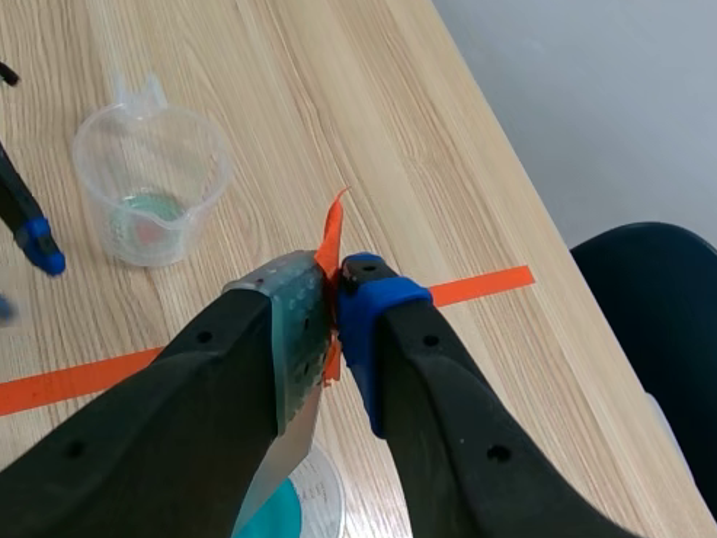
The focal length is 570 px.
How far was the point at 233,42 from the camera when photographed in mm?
550

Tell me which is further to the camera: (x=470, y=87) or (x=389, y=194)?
(x=470, y=87)

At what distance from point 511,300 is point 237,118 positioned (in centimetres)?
29.8

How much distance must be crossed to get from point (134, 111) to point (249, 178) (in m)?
0.119

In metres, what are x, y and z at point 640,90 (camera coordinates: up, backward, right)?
(0.307, -0.944, 0.485)

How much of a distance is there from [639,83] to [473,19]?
0.992ft

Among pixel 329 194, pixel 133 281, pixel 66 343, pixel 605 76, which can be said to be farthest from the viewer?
pixel 605 76

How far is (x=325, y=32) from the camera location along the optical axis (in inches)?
23.70

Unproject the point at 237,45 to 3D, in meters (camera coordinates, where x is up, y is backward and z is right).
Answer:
(0.215, -0.551, -0.116)

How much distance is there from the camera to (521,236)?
56.5 centimetres

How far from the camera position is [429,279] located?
0.503 meters

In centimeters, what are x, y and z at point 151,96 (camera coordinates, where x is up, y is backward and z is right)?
(11.8, -39.4, -14.1)

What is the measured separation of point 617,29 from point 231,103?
676 mm

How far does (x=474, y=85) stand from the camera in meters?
0.651

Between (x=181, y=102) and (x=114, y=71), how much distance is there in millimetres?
59

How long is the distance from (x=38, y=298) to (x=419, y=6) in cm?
53.4

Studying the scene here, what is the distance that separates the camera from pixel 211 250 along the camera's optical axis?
0.444 m

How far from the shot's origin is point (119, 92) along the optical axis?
0.481 meters

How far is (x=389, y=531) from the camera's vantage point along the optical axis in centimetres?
39.3

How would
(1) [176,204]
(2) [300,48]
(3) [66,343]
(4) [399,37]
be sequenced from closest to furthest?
1. (3) [66,343]
2. (1) [176,204]
3. (2) [300,48]
4. (4) [399,37]

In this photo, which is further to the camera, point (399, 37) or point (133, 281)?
point (399, 37)

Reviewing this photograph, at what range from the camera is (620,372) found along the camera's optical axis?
528 millimetres

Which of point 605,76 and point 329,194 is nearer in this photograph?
point 329,194
